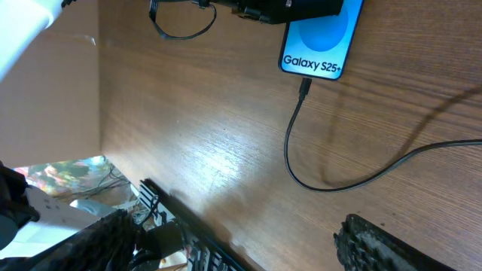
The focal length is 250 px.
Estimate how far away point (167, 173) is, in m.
0.566
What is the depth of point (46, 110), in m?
0.718
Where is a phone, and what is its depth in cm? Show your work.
Position in the image: (318, 37)
Edge pixels: (286, 28), (351, 41)
Span in pixels = sqrt((351 - 286)^2 + (41 - 28)^2) = 66 px
Physical span ≈ 8.0 cm
Distance from the camera = focal length * physical span / span in pixels = 250 * 8.0 / 66 = 30.3 cm
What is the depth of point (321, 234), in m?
0.319
